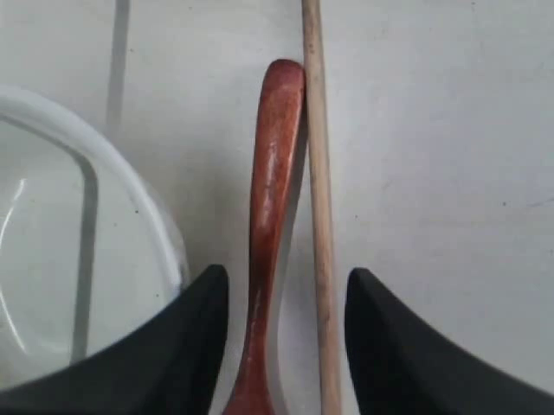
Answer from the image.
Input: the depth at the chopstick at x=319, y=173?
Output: Close to 5.9 in.
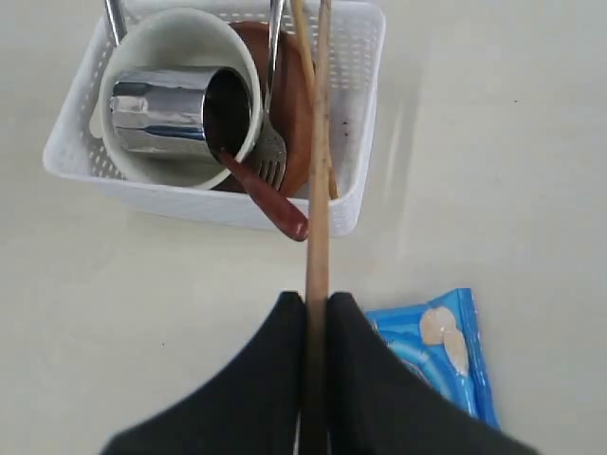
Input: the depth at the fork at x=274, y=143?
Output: Close to 13.4 in.
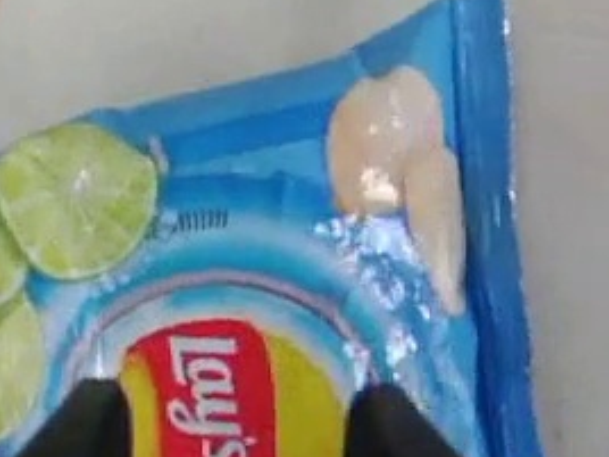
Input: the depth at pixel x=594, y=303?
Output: Close to 8.7 in.
